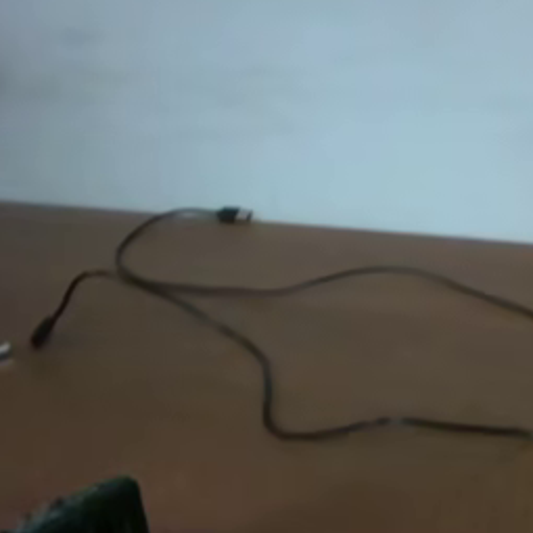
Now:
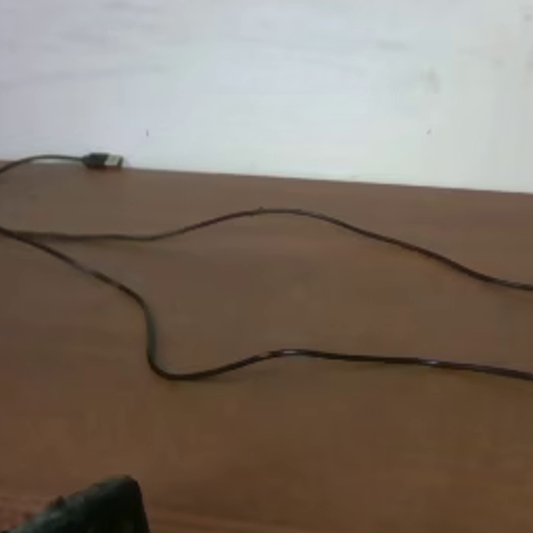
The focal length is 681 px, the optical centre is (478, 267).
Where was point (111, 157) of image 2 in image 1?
[242, 211]
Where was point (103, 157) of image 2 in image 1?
[234, 211]
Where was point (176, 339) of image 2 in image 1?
[291, 398]
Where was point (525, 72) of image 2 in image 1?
out of view
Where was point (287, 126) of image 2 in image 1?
[403, 184]
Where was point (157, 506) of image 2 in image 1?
out of view
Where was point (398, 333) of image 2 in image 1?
[503, 400]
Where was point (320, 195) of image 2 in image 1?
[432, 251]
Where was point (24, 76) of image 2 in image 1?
[171, 137]
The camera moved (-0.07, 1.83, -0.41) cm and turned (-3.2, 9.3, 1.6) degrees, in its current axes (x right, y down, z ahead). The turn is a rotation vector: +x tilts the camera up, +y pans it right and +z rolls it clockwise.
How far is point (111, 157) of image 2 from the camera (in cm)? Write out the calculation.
Match in image 1: (242, 211)
Lens distortion: small
Without the rotation = (242, 211) rotated by (3.2, -9.3, -1.6) degrees = (105, 176)
Shift in y = 176 - 157 = 19 px
Pixels from centre = 176 - 267 = -91 px
Depth = (focal length * move down - pixels from centre * move ahead) / shift = (681 * 1.83 - (-91) * (-0.41)) / 19 = (1246.23 - 37.31) / 19 = 1208.92 / 19 = 63.6 cm
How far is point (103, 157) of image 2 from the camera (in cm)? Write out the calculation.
Match in image 1: (234, 211)
Lens distortion: small
Without the rotation = (234, 211) rotated by (3.2, -9.3, -1.6) degrees = (96, 176)
Shift in y = 176 - 157 = 19 px
Pixels from centre = 176 - 267 = -91 px
Depth = (focal length * move down - pixels from centre * move ahead) / shift = (681 * 1.83 - (-91) * (-0.41)) / 19 = (1246.23 - 37.31) / 19 = 1208.92 / 19 = 63.6 cm
